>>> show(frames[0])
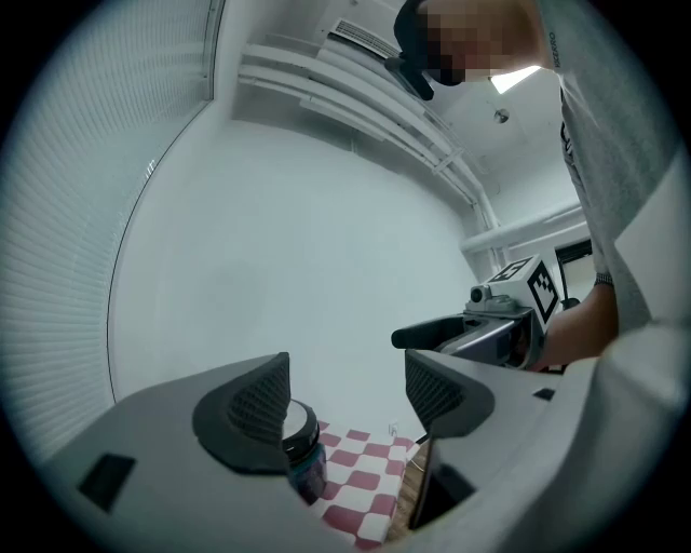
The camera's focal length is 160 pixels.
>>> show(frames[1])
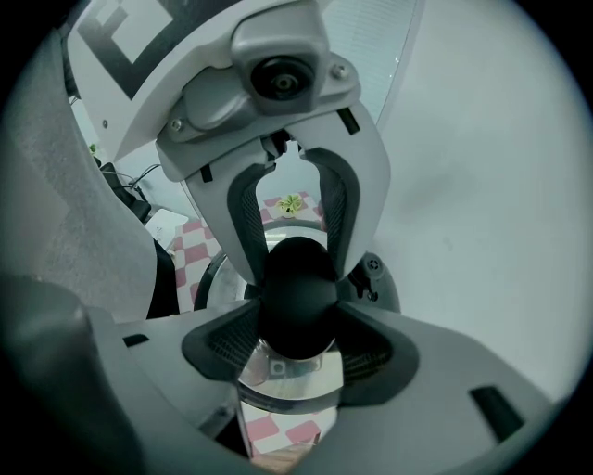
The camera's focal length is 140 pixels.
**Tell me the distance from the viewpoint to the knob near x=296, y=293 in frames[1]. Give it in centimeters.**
8cm

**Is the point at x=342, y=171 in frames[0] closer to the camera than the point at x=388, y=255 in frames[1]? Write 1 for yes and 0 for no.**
0

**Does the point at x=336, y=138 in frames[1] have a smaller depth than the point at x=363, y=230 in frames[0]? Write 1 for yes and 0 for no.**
1

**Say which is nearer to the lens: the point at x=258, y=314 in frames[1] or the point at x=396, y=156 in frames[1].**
The point at x=258, y=314 in frames[1]

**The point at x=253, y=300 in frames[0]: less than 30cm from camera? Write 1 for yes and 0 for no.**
0

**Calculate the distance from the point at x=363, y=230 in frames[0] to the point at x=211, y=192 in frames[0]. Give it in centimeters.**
96cm

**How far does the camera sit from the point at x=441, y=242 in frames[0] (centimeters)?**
159cm

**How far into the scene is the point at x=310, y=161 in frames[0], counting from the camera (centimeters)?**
102cm

